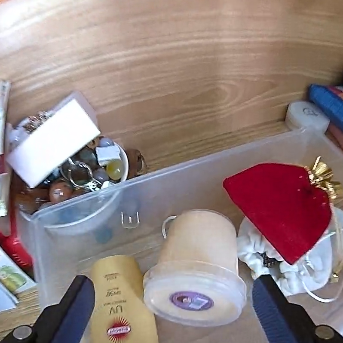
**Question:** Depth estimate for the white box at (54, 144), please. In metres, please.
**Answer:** about 0.177 m

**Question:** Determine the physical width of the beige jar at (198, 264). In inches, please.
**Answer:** about 2.1 in

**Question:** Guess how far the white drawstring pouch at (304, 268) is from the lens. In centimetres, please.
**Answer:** about 18.4 cm

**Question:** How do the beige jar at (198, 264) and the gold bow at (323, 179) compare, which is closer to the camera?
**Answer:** the beige jar

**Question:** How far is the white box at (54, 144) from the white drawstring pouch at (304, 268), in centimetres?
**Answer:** about 21.1 cm

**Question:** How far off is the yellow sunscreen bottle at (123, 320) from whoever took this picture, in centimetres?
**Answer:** about 16.9 cm

